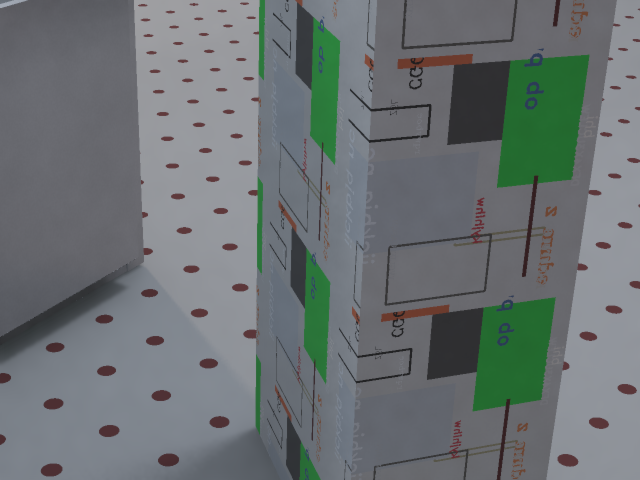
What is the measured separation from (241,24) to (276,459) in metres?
0.523

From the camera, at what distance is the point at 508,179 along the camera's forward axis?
11.47 inches

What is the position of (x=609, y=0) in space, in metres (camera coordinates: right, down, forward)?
(0.068, -0.056, 0.278)

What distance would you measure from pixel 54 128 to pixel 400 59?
20.6cm

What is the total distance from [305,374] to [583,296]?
20.4 cm

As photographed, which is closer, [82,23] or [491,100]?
[491,100]

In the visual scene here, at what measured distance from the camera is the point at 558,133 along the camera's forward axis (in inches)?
11.42

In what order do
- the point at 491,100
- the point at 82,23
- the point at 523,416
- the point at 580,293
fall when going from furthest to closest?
the point at 580,293 > the point at 82,23 > the point at 523,416 > the point at 491,100

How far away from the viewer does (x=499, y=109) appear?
28.2 cm

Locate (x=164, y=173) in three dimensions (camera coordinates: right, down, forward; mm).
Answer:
(-81, -35, 619)

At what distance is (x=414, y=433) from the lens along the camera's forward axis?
0.318 m

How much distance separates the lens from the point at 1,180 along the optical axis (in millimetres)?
421

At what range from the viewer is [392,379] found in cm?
30.8

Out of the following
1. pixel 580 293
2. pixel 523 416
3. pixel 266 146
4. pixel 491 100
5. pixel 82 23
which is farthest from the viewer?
pixel 580 293

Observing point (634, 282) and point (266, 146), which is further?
point (634, 282)

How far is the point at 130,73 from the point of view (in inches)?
18.34

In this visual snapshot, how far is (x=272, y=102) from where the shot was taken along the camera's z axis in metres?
0.351

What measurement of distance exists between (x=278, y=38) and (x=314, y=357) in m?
0.092

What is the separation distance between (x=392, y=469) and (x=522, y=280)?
0.063 meters

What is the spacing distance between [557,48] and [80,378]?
0.242 m

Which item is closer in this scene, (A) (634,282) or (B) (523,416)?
(B) (523,416)

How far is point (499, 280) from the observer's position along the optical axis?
11.98 inches

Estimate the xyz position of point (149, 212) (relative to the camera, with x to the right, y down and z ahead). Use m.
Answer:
(-0.083, -0.013, 0.576)
